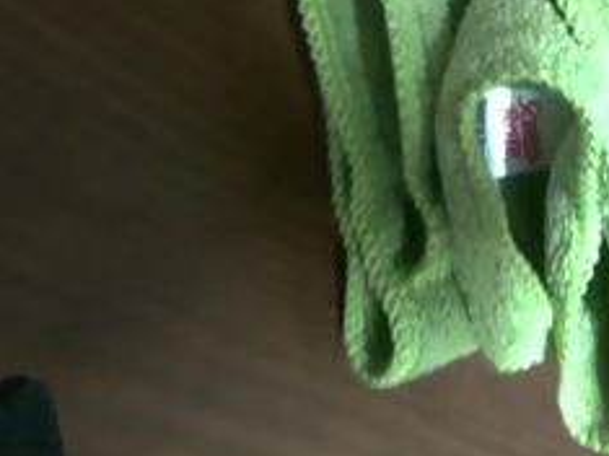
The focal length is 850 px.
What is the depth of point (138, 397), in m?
0.133
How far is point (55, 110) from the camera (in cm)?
12.6
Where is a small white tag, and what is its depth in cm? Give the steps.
Location: (524, 110)
Endpoints: (480, 132), (566, 132)
Size in pixels = 566 - 480 = 86 px
Real size ~ 1.5 cm
Distance from the camera = focal length * real size / size in pixels = 850 * 1.5 / 86 = 14.8 cm
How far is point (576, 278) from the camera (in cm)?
15.1
